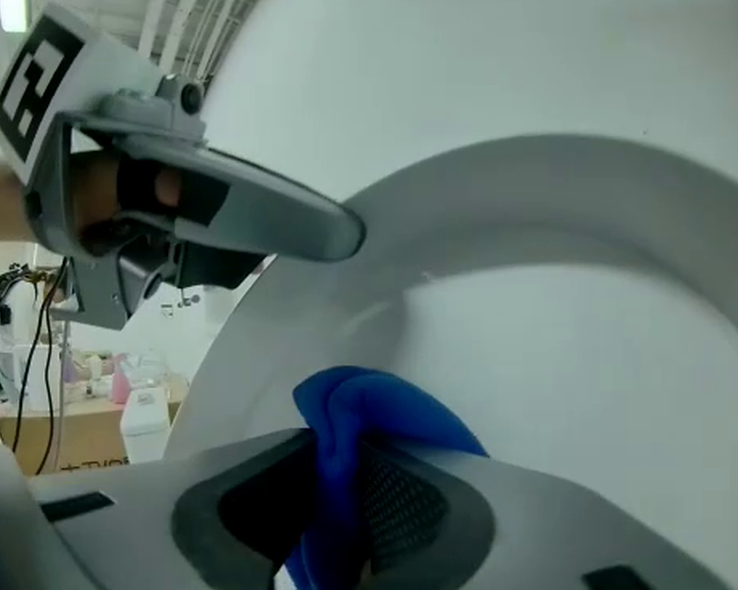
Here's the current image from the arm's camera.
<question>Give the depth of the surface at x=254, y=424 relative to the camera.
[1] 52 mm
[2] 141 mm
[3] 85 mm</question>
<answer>2</answer>
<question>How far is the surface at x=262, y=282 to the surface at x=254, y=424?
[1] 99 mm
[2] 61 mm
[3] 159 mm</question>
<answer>1</answer>
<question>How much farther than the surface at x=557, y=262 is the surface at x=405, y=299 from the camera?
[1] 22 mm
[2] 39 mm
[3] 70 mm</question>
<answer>2</answer>
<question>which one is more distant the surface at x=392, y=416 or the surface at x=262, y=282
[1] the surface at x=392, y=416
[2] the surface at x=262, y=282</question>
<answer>2</answer>
